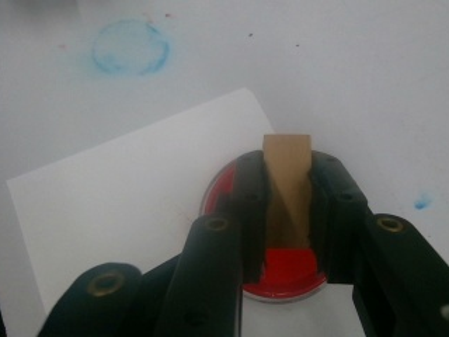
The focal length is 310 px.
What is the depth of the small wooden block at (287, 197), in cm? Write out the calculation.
Actual size ≈ 3.6 cm
Edge pixels: (287, 135), (287, 247)
Apparent size = 247 - 135 = 112 px
Depth = focal length * actual size / apparent size = 310 * 3.6 / 112 = 10.0 cm
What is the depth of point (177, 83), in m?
0.193
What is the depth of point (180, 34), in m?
0.205
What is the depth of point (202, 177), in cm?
17.4
